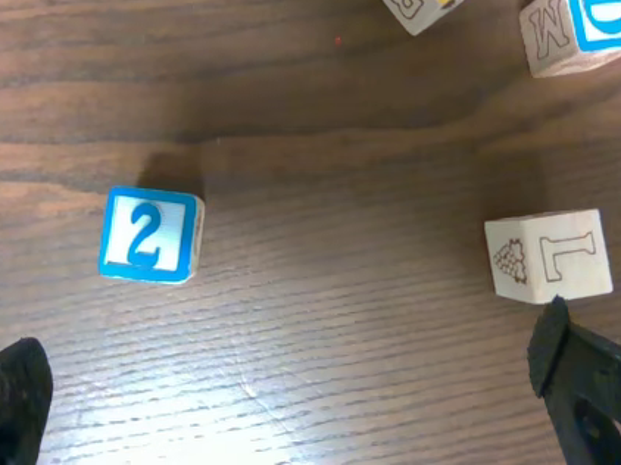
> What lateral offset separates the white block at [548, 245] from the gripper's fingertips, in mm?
right 95
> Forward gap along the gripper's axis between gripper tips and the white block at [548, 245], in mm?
76
